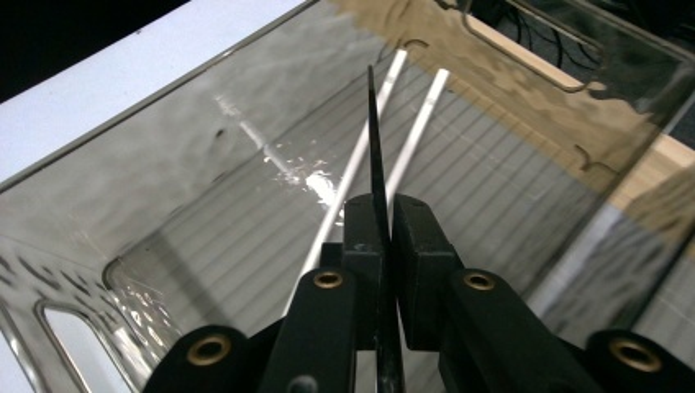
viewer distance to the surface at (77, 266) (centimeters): 17.1
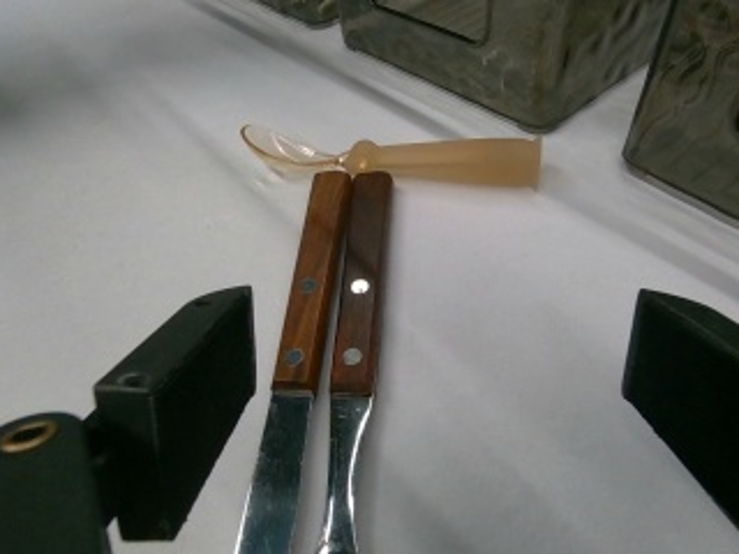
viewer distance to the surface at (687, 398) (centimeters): 7.6
